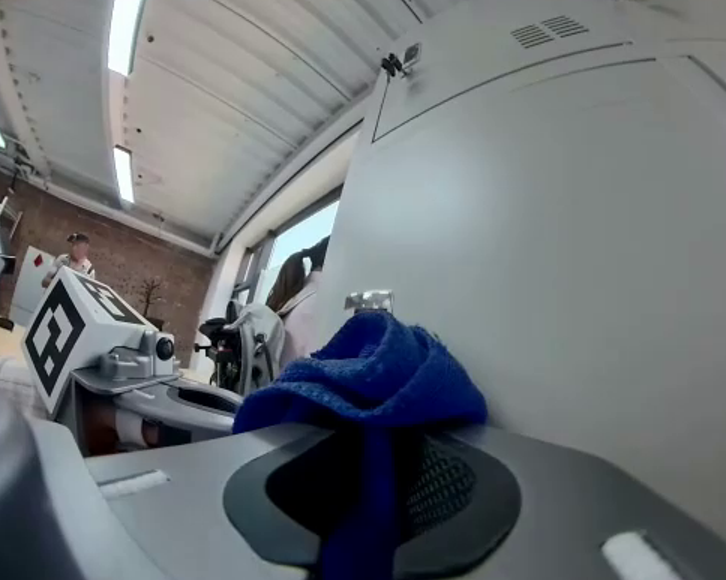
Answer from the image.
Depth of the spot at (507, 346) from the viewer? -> 8.9 cm
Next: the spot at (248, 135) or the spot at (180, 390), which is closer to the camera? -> the spot at (180, 390)
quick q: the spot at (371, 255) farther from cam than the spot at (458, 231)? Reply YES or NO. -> YES
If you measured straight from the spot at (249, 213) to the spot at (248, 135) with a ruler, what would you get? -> 117.4 cm
